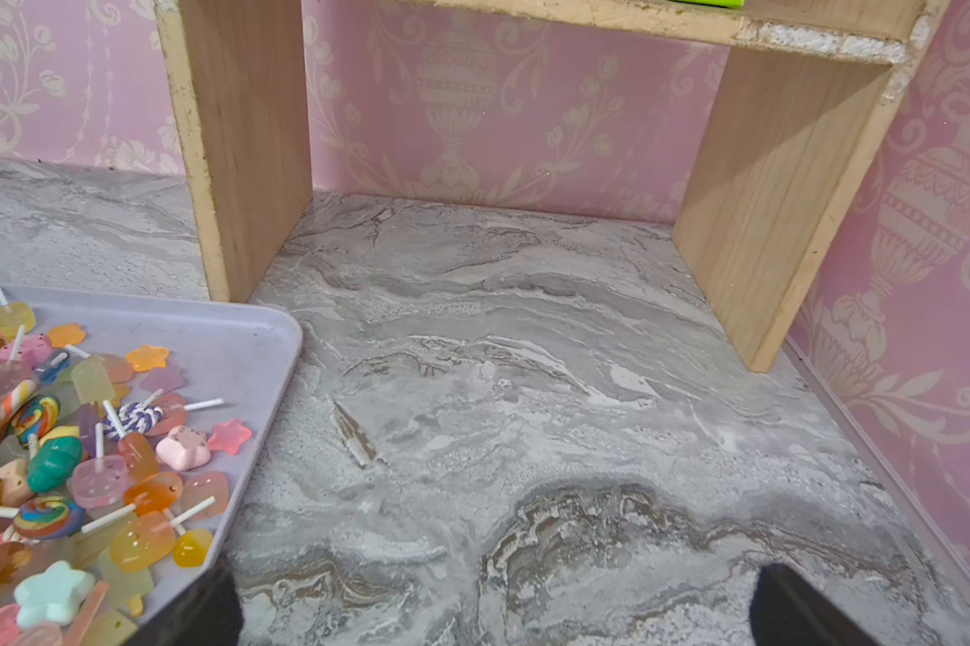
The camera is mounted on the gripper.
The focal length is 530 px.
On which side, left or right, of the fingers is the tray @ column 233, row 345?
left
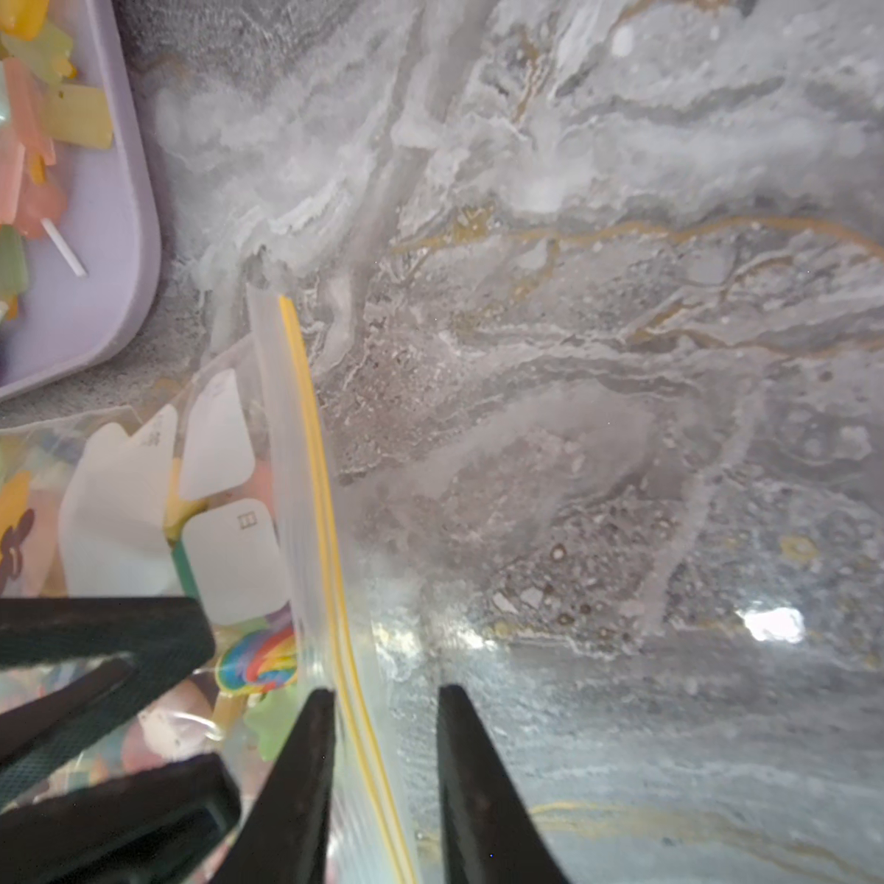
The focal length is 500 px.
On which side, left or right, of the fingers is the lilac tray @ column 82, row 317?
left
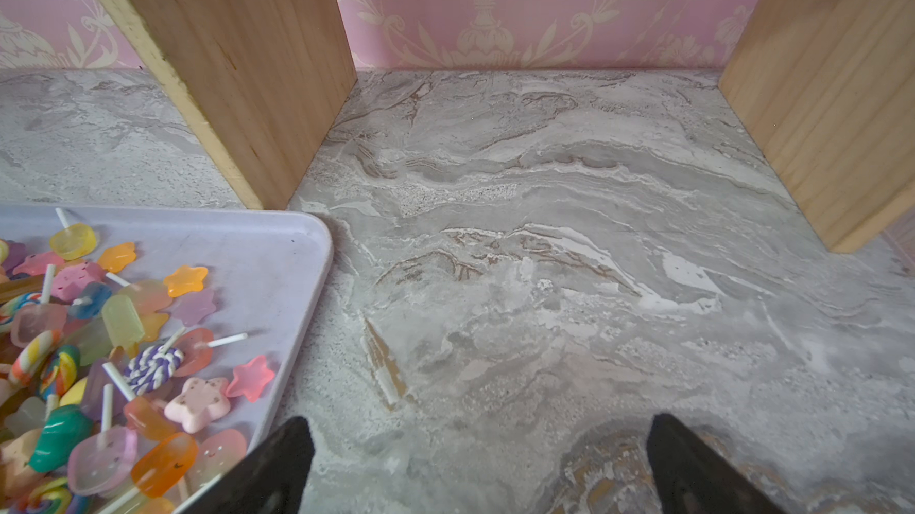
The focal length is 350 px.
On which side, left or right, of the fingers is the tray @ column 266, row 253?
left
